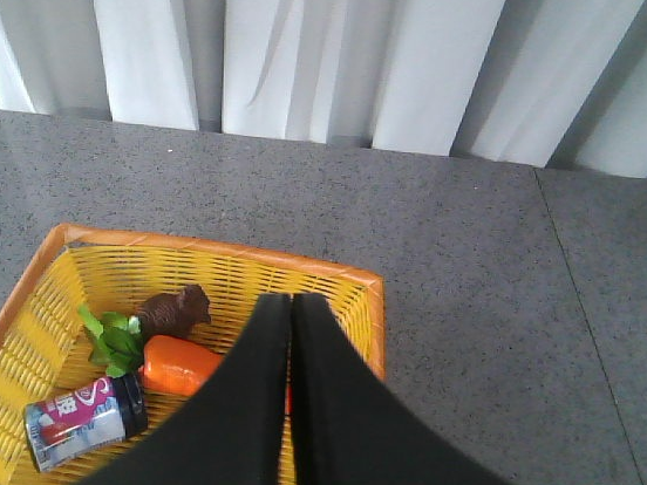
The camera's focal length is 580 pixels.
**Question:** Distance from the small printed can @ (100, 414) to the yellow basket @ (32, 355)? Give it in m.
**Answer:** 0.078 metres

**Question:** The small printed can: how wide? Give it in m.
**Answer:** 0.042 metres

